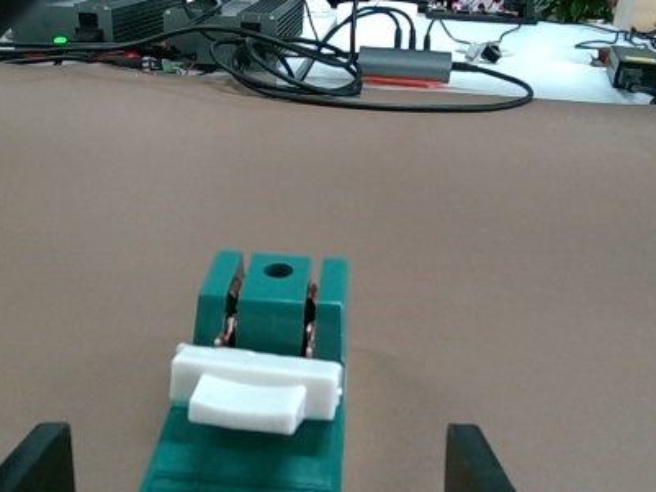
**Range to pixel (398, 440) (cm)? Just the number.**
19.6

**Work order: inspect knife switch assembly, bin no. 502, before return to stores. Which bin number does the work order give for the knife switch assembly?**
Bin no. 502

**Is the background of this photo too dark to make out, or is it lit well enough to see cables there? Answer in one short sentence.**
It is lit well enough to see the cables.

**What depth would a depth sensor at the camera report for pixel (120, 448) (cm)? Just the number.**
18.7

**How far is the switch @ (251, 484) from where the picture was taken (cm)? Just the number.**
13.9

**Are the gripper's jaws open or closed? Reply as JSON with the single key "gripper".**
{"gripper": "open"}

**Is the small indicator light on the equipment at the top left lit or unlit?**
Lit, glowing green

